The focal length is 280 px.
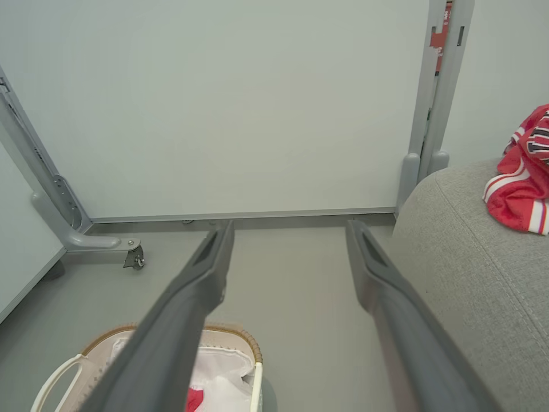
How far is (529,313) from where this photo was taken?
0.710ft

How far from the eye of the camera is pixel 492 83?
1.928 feet

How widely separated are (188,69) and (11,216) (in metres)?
0.55

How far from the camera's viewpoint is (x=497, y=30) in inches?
21.15

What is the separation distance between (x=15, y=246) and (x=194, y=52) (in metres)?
0.62

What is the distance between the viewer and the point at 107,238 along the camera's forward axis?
2.605ft

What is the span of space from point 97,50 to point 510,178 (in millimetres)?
805

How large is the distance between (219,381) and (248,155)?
51.9cm

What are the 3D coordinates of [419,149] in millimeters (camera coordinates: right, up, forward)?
(359, 141, 687)

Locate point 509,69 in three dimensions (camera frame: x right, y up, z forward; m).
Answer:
(0.492, 0.286, 0.569)

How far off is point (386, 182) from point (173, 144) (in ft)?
1.88

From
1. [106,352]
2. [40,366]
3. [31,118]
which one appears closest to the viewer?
[106,352]

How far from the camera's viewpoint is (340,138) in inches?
27.21

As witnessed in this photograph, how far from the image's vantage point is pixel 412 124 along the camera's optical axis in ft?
2.16

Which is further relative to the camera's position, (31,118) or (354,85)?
(31,118)

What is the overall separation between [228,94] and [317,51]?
0.22m

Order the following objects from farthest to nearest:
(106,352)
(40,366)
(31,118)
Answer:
(31,118)
(40,366)
(106,352)

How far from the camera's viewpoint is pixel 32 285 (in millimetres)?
685

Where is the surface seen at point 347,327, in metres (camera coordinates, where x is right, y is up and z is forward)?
(0.158, -0.262, 0.576)

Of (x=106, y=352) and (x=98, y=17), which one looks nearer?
(x=106, y=352)

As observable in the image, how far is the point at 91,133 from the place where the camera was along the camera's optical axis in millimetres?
751

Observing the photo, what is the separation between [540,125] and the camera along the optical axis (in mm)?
273

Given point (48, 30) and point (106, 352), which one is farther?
point (48, 30)
